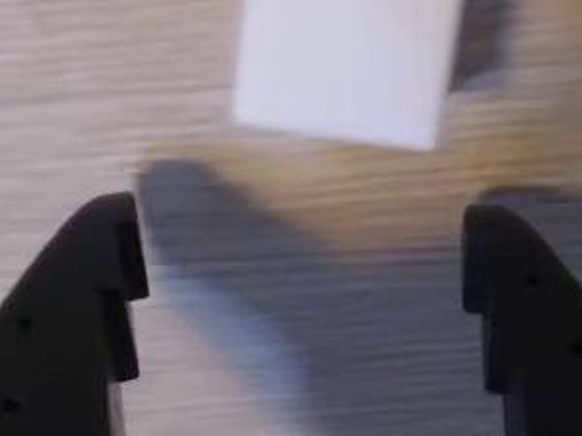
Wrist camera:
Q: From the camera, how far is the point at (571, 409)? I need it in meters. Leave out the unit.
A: 0.084
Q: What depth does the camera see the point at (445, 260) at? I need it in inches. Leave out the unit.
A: 5.1
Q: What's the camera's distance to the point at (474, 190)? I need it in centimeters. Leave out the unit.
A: 12.4
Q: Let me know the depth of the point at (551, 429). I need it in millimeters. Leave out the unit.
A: 82
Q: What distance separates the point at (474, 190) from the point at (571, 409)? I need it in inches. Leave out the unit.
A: 1.8
